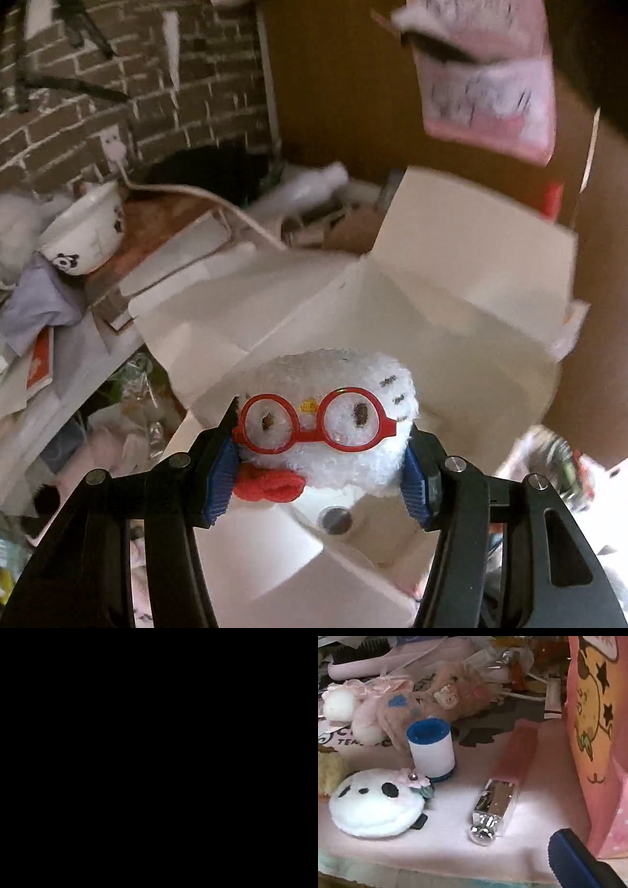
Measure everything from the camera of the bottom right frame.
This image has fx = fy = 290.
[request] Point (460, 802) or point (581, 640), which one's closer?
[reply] point (581, 640)
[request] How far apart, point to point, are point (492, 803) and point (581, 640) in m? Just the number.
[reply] 0.100
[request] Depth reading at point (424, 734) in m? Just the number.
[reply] 0.187
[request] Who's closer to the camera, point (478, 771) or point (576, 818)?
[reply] point (576, 818)
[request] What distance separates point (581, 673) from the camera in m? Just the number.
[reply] 0.147
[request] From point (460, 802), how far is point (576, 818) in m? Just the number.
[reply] 0.074
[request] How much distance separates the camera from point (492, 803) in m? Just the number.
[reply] 0.161
